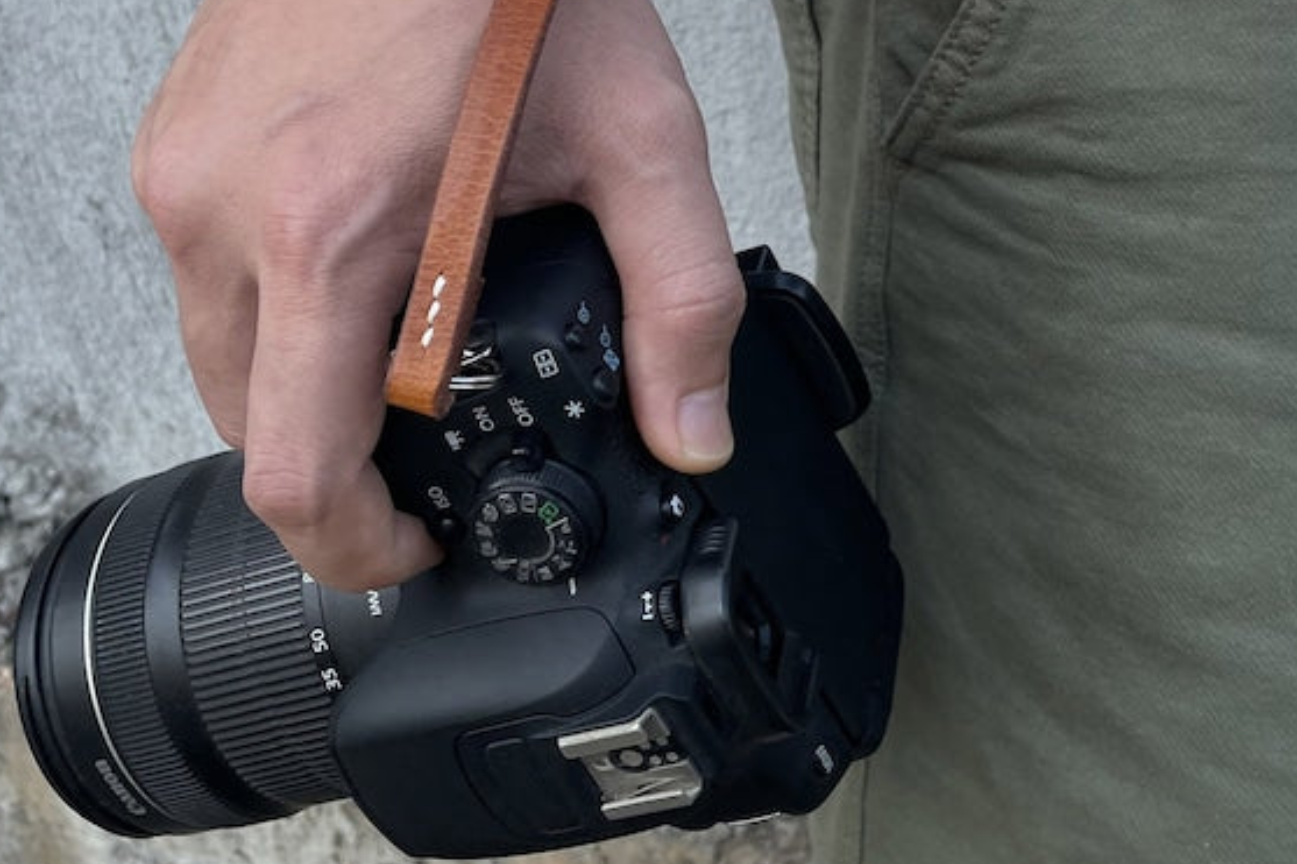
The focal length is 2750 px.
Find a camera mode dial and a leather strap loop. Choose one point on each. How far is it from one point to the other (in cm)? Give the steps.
Camera mode dial: pixel (536, 520), depth: about 50.2 cm
Leather strap loop: pixel (518, 5), depth: about 45.9 cm
Difference across the image: about 9.0 cm
Depth difference = 50.2 - 45.9 = 4.3 cm
Total distance = sqrt(difference across the image^2 + depth difference^2) = sqrt(9.0^2 + 4.3^2) = 10.0 cm
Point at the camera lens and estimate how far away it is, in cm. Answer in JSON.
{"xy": [182, 660], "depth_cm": 57.9}
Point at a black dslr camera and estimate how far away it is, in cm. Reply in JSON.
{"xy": [518, 620], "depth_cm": 51.9}
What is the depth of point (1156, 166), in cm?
49.9
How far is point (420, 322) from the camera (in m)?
0.458
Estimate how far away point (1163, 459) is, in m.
0.512
